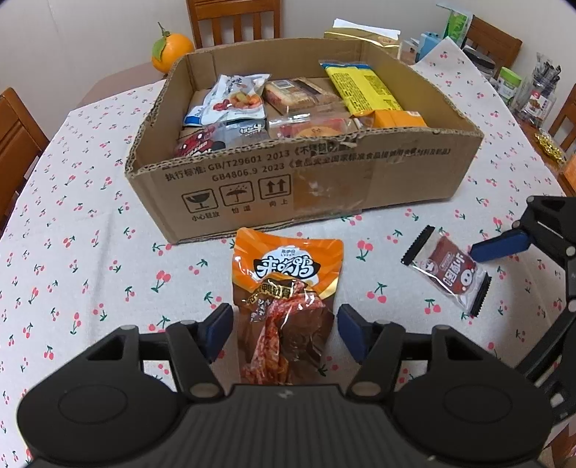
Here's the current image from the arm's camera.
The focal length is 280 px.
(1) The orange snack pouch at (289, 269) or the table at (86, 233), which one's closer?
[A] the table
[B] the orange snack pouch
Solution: [B] the orange snack pouch
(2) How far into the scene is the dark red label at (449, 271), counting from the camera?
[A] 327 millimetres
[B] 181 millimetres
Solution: [B] 181 millimetres
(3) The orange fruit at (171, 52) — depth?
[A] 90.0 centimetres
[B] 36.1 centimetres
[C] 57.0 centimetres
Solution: [B] 36.1 centimetres
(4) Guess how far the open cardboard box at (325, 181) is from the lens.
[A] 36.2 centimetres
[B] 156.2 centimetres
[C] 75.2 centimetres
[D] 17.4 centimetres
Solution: [D] 17.4 centimetres
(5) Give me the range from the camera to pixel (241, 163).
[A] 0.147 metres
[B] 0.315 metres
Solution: [A] 0.147 metres
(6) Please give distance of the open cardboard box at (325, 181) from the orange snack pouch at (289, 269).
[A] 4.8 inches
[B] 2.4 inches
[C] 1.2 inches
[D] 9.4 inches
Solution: [B] 2.4 inches
